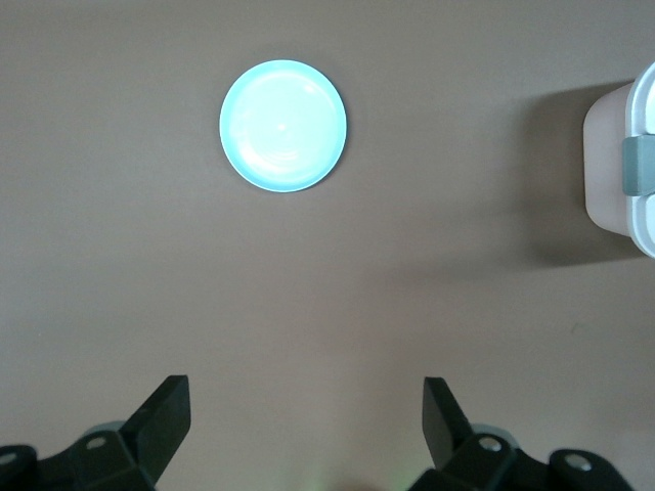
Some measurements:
If the camera swivels sideways, in which direction, right or left, is the lid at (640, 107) lost before it is ever centred?
left
Compared with panning right, does panning the camera left carry less or more chance of the lid blocking the middle of the view?
less
